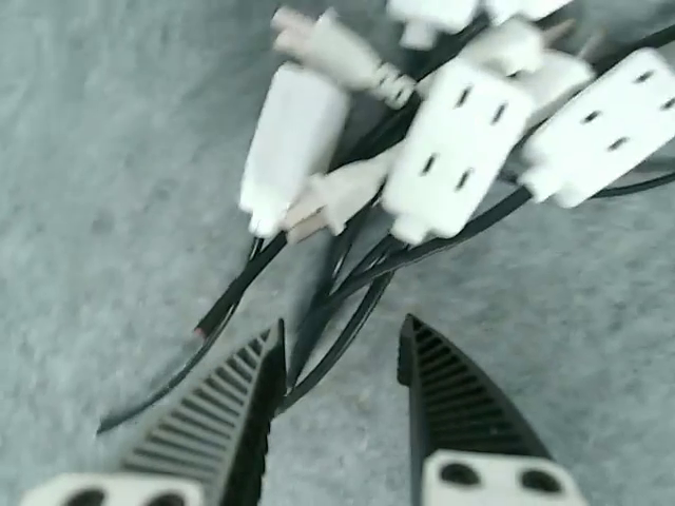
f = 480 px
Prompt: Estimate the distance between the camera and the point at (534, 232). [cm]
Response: 18.3 cm.

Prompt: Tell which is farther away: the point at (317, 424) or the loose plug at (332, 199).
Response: The point at (317, 424).

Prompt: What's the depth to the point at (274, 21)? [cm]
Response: 16.9 cm.

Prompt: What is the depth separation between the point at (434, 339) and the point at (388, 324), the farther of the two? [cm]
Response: 8.0 cm.

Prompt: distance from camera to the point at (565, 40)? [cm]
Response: 16.2 cm.

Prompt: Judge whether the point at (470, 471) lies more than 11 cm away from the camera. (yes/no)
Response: No.

